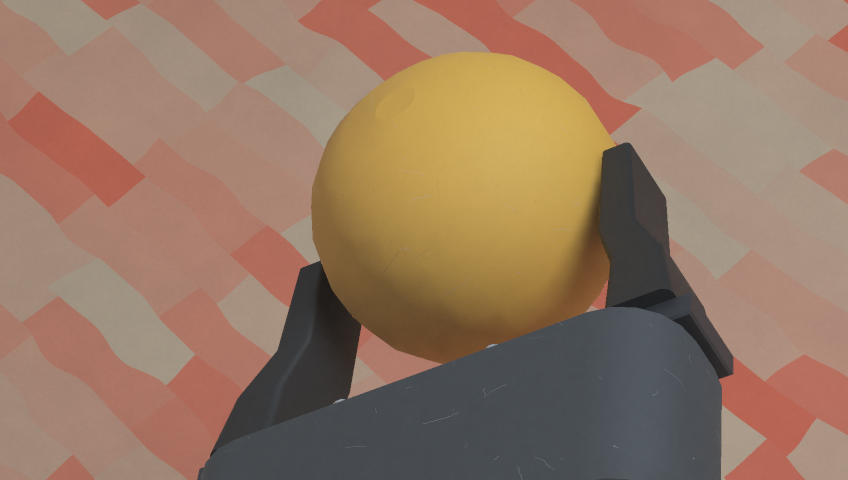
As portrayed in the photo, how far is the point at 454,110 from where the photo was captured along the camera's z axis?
0.538 m

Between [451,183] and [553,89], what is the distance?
0.034 metres

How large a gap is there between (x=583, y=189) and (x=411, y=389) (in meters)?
0.064

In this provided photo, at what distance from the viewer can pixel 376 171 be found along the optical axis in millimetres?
538

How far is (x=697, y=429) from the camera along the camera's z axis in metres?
0.477

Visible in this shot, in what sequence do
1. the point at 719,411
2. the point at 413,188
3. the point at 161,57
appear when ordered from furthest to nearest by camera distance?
1. the point at 161,57
2. the point at 413,188
3. the point at 719,411

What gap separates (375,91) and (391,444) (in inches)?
3.76

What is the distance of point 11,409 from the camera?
78.9cm

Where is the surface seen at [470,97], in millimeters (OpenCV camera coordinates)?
(9, -29, 540)

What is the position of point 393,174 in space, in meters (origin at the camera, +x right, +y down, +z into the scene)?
(-0.006, -0.013, 0.536)

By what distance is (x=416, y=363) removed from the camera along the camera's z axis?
0.787 m

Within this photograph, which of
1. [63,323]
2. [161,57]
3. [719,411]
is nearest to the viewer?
[719,411]

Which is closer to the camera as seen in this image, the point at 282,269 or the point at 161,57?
the point at 282,269

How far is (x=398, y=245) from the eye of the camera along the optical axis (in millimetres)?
535

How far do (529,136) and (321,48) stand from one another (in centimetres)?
34.0

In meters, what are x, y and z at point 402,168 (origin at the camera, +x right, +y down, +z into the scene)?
(-0.004, -0.014, 0.535)

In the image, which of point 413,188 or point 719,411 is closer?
point 719,411

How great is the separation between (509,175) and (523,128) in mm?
11

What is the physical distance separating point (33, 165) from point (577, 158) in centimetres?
34.5

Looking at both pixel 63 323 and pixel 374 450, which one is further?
pixel 63 323

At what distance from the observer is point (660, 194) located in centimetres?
54.9

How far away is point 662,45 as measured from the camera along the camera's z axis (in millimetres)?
856

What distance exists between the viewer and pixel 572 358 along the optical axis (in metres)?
0.483
